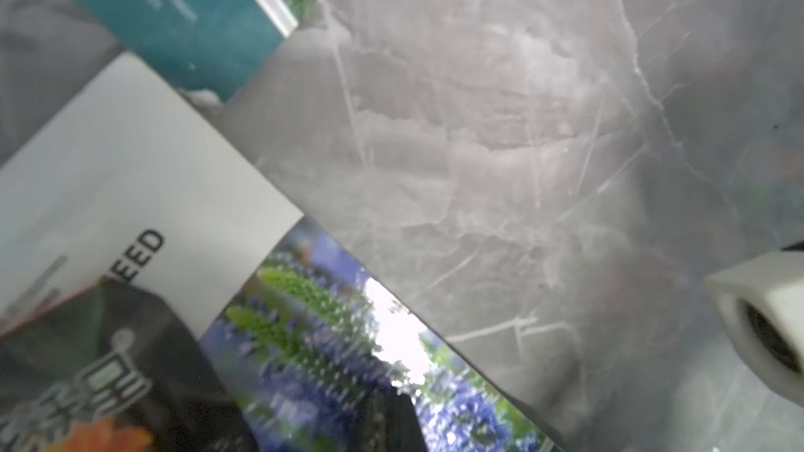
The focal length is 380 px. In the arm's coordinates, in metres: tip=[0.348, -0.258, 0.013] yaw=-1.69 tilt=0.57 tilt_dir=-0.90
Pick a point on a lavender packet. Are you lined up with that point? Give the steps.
Lavender packet: at (317, 355)
Where the gripper would land: (392, 410)
Offset right in the image ≈ -0.020 m
Offset up in the image ≈ 0.020 m
Image right, in the arm's axes = (cos(yaw), sin(yaw)) = (cos(-1.69), sin(-1.69)) = (-0.119, -0.993)
Image up, in the arm's axes = (-sin(yaw), cos(yaw)) = (0.993, -0.119)
Move = offset right × image right + offset up × image up = -0.020 × (-0.119, -0.993) + 0.020 × (0.993, -0.119) = (0.022, 0.017) m
Goal = tip + move = (0.348, -0.258) + (0.022, 0.017) = (0.370, -0.241) m
Length of the move = √(0.022² + 0.017²) = 0.028 m
Lined up (within 0.02 m)? 0.028 ≥ 0.02, so no
